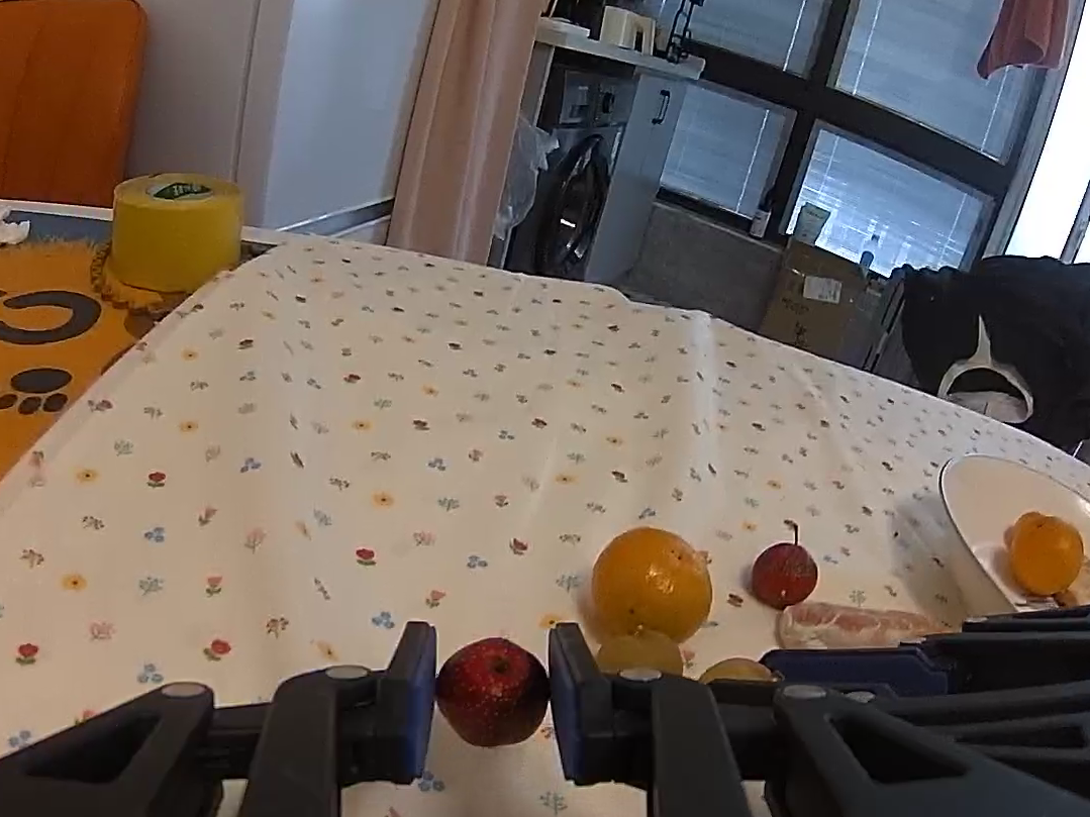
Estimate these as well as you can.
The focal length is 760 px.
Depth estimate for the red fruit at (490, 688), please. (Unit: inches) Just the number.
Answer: 5.0
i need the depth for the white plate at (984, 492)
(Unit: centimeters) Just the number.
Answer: 34.5
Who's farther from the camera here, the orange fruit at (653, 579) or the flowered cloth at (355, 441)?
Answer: flowered cloth
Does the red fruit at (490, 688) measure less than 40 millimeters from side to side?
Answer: Yep.
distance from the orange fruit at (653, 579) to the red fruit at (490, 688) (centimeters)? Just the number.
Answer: 11.2
